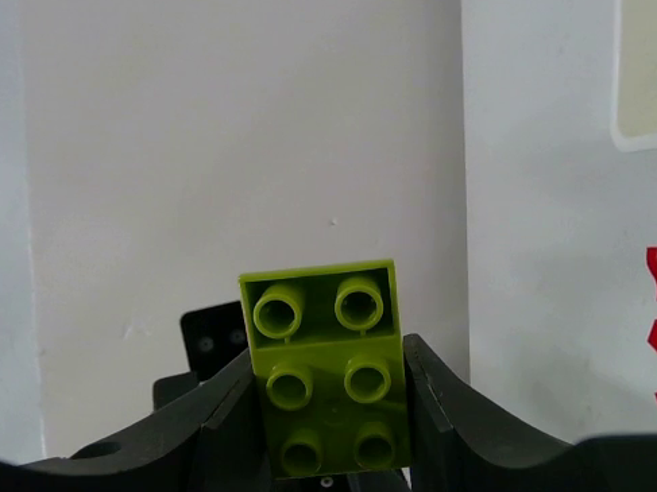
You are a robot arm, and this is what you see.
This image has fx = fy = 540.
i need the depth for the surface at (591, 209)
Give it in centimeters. 36.7 cm
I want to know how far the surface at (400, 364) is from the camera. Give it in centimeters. 11.3 cm
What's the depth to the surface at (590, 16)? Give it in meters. 0.364 m
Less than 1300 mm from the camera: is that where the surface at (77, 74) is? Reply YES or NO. YES
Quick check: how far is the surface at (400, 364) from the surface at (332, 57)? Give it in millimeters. 661 mm
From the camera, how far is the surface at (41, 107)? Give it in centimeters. 68.3 cm
